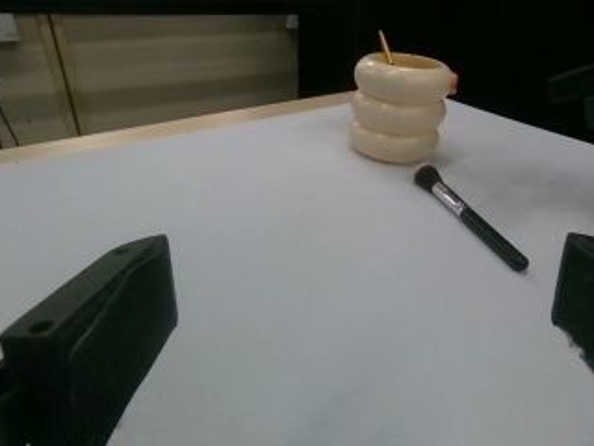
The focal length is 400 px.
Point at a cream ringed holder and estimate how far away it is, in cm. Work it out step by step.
Location: (398, 104)
Edges: (357, 90), (442, 117)
Size in pixels = √((442 − 357)² + (117 − 90)²) = 89 px
Actual size ≈ 9.3 cm
Distance = focal length × actual size ÷ size in pixels = 400 × 9.3 ÷ 89 = 41.8 cm
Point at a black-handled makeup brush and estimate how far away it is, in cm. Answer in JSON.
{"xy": [472, 218], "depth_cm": 33.3}
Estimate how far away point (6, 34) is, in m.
1.14
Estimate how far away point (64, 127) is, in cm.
135.1
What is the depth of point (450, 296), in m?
0.26
